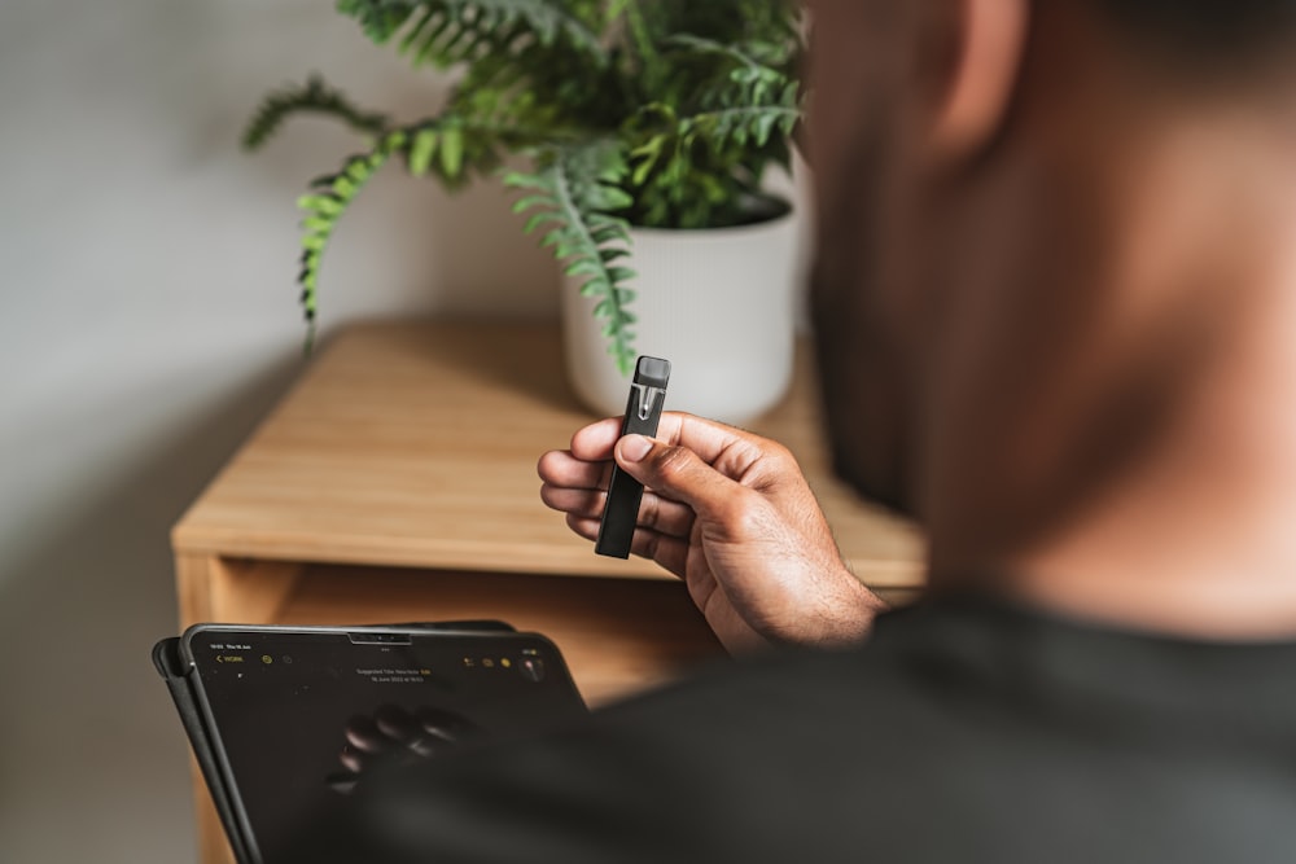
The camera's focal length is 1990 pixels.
### Q: distance between the white ceramic pot at (697,319) and the fern frond at (587,229)?
A) 0.24 m B) 0.13 m C) 0.07 m D) 0.46 m
B

### the fern frond at (587,229) how wide
A) 0.18 m B) 0.09 m C) 0.06 m D) 0.13 m
C

### Can you tell whether the white ceramic pot at (697,319) is broader than 0.22 m?
A) Yes B) No
B

### Find the depth of the fern frond at (587,229).
A) 1.26 m B) 0.64 m C) 0.90 m D) 1.77 m
A

### From the camera, how far is the white ceramic pot at (697,319)?
A) 2.12 m B) 1.35 m
B

